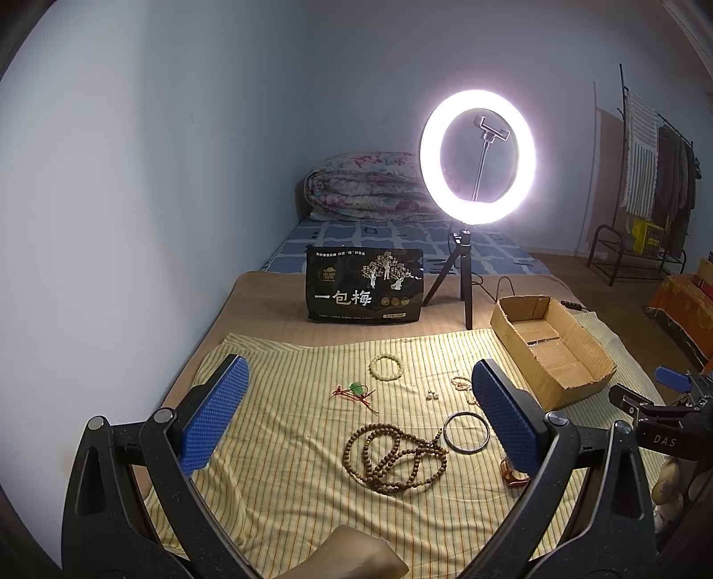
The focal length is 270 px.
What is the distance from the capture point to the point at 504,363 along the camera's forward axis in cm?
43.3

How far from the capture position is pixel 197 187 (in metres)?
0.469

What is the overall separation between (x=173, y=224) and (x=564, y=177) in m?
2.318

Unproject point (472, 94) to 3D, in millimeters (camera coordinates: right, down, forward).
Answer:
(195, -317, 355)

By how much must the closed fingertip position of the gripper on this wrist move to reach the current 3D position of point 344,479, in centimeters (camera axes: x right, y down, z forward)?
(-1.5, 20.4, 13.7)

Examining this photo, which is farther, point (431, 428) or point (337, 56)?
point (337, 56)

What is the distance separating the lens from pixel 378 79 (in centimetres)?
128.4

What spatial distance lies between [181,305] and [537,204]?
7.097ft

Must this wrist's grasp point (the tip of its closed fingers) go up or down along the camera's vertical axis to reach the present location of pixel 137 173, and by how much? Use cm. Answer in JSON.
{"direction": "up", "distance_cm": 19.8}

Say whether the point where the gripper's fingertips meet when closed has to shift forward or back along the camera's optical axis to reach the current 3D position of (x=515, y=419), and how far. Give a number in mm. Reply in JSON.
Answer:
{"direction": "back", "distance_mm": 62}

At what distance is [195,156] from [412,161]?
0.980m

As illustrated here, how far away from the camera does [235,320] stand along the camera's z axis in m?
0.547

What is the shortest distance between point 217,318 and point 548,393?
64.9 centimetres

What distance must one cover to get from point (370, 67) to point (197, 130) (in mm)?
1318

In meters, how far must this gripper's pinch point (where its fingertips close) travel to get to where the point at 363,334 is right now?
0.401

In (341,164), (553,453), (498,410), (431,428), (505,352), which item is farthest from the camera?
(341,164)

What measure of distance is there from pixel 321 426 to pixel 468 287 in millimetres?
390

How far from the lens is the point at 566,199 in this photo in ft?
5.272

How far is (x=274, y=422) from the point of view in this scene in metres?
0.340

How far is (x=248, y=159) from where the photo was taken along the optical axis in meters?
0.692

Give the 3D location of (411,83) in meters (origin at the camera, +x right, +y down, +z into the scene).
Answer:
(0.326, -1.174, 1.292)

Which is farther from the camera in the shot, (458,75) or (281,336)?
(458,75)

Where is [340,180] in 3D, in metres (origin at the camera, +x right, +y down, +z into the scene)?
(-0.077, -0.463, 1.200)

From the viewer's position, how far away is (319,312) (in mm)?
551

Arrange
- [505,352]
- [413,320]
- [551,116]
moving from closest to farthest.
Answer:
[505,352], [413,320], [551,116]

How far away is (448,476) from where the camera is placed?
0.860 feet

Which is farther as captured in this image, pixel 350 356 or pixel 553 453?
pixel 350 356
